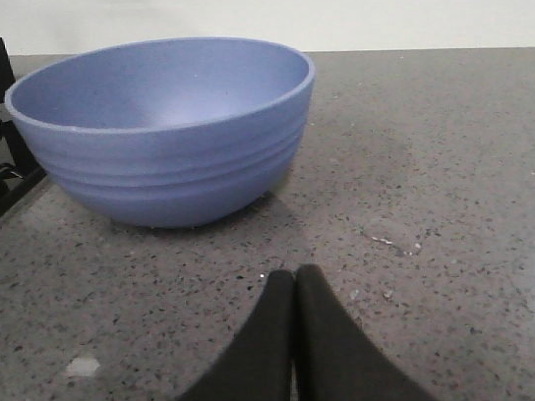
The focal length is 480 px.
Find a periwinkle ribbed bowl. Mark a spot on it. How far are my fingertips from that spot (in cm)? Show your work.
Where the fingertips would meet: pixel (299, 303), depth ~ 11.7 cm
Periwinkle ribbed bowl: pixel (160, 133), depth ~ 18.1 cm
Ahead = object depth - fingertip depth = 18.1 - 11.7 = 6.4 cm
Right of the fingertips ~ -5.2 cm
Down from the fingertips ~ -4.7 cm
Straight-line distance = sqrt(ahead**2 + right**2 + down**2) = sqrt(6.4**2 + (-5.2)**2 + (-4.7)**2) = 9.5 cm
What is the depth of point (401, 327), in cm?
18.9
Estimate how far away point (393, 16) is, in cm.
54.0
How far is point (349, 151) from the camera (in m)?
0.325
